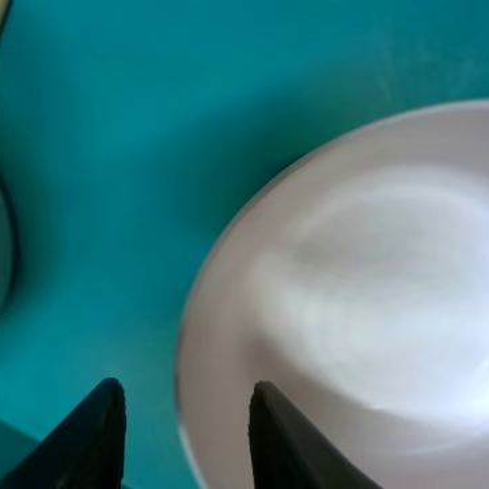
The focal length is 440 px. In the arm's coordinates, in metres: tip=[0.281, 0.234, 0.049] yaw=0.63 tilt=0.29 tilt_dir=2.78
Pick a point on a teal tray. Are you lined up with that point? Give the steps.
Teal tray: pixel (156, 99)
Where the gripper would land: (211, 316)
Gap right in the image ~ -0.018 m
Gap up in the image ~ 0.070 m
Image right, in the arm's axes = (cos(yaw), sin(yaw)) = (cos(0.63), sin(0.63)) = (0.808, 0.589)
Image up, in the arm's axes = (-sin(yaw), cos(yaw)) = (-0.589, 0.808)
Move = gap right * image right + gap up * image up = -0.018 * (0.808, 0.589) + 0.070 * (-0.589, 0.808) = (-0.056, 0.046) m
Goal = tip + move = (0.281, 0.234) + (-0.056, 0.046) = (0.225, 0.280) m
Length of the move = sqrt((-0.056)**2 + 0.046**2) = 0.072 m
Lined up (within 0.02 m)? 0.072 >= 0.02, so no
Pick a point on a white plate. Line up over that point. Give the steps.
White plate: pixel (408, 291)
Where the gripper would land: (211, 316)
Gap right in the image ~ 0.059 m
Gap up in the image ~ 0.014 m
Image right, in the arm's axes = (cos(yaw), sin(yaw)) = (cos(0.63), sin(0.63)) = (0.808, 0.589)
Image up, in the arm's axes = (-sin(yaw), cos(yaw)) = (-0.589, 0.808)
Move = gap right * image right + gap up * image up = 0.059 * (0.808, 0.589) + 0.014 * (-0.589, 0.808) = (0.039, 0.046) m
Goal = tip + move = (0.281, 0.234) + (0.039, 0.046) = (0.320, 0.280) m
Length of the move = sqrt(0.039**2 + 0.046**2) = 0.060 m
Already lined up (within 0.02 m)? 0.060 >= 0.02, so no
